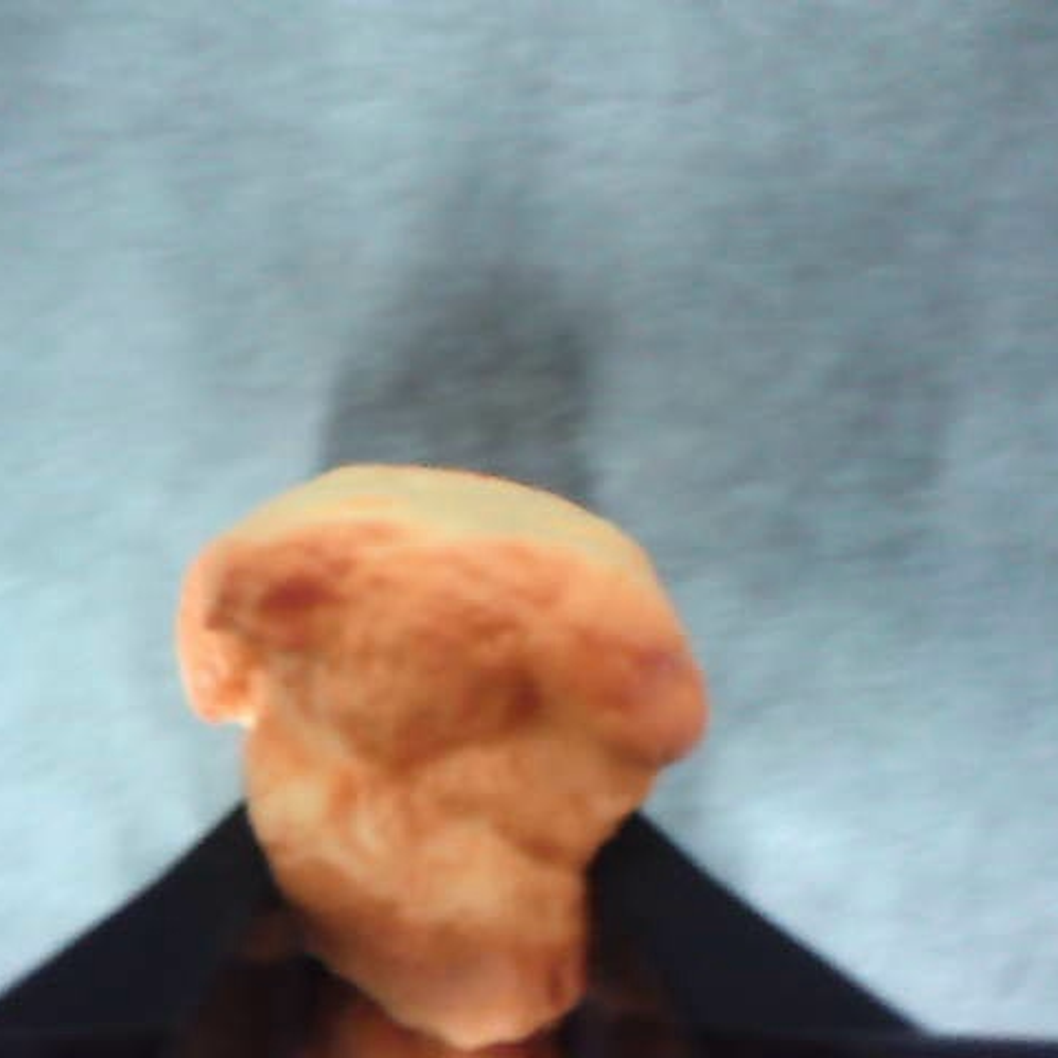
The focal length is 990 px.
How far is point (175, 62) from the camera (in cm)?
11.6
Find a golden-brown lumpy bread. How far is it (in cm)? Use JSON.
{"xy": [450, 662], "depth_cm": 8.1}
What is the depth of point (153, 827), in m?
0.152
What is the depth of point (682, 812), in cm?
13.2
